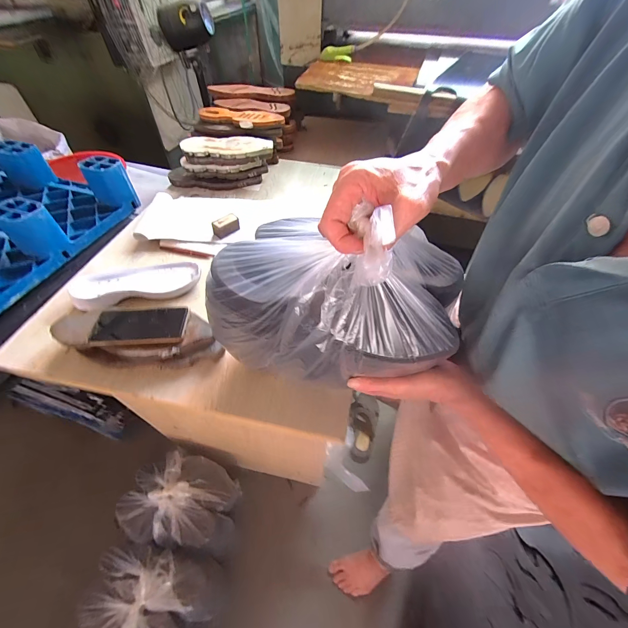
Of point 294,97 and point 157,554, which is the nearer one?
point 157,554

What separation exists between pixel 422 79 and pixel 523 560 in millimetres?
1530

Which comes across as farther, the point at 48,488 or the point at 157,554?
the point at 48,488

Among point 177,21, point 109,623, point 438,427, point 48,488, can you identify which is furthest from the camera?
point 48,488

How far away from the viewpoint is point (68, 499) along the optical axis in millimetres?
1483

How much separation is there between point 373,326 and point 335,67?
1.235 metres

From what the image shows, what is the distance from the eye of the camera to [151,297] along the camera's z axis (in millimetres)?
639

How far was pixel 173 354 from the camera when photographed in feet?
1.719

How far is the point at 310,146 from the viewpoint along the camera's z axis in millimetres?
1100

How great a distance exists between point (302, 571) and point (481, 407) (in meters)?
0.939

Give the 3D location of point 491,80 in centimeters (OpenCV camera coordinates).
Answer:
(19.8, -26.0, 32.5)

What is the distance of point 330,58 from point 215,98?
46.5cm

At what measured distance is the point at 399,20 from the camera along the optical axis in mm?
1011

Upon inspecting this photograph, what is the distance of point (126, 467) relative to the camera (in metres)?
1.689

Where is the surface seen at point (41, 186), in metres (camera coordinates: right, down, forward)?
(-0.945, -0.442, 1.010)

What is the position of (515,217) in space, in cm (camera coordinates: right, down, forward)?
(18.6, -8.9, 26.9)

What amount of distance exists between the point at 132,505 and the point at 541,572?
1103 millimetres

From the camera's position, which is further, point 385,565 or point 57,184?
point 57,184

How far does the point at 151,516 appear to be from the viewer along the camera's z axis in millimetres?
807

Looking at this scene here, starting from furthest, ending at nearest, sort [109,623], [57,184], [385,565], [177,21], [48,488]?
[48,488] > [177,21] > [57,184] > [385,565] > [109,623]

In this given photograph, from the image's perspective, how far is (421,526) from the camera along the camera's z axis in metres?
0.530

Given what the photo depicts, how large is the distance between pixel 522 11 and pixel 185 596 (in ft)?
6.544

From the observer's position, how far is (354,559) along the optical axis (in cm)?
92.2
